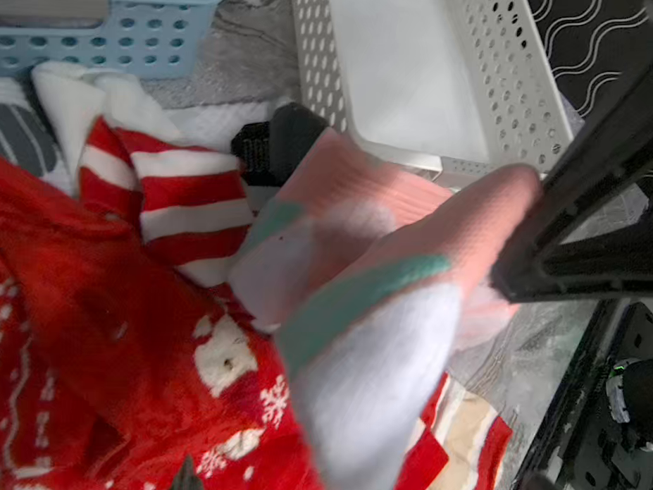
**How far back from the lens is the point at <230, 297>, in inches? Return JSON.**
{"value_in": 10.2}

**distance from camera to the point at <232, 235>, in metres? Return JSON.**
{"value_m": 0.270}

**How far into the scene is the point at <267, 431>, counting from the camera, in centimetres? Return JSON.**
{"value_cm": 25.0}

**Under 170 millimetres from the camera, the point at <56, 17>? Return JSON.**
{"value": false}

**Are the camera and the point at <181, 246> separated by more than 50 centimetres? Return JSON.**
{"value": false}

